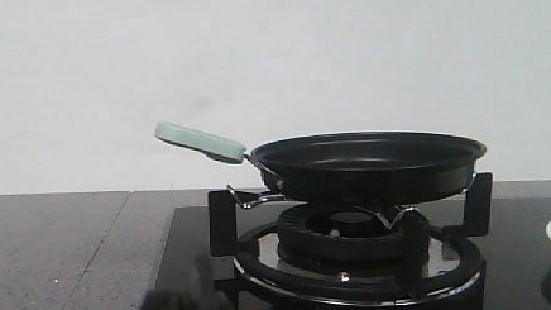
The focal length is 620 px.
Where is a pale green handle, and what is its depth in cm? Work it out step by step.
Position in the image: (228, 151)
Endpoints: (156, 130), (245, 155)
Size in pixels = √((245 − 156)² + (155 − 130)²) = 92 px
True size ≈ 6.3 cm
Depth = focal length × true size ÷ size in pixels = 620 × 6.3 ÷ 92 = 42.5 cm
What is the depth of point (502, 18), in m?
0.685
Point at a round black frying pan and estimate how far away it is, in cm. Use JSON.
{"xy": [368, 171], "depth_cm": 37.6}
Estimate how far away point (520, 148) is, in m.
0.724
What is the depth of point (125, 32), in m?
0.707
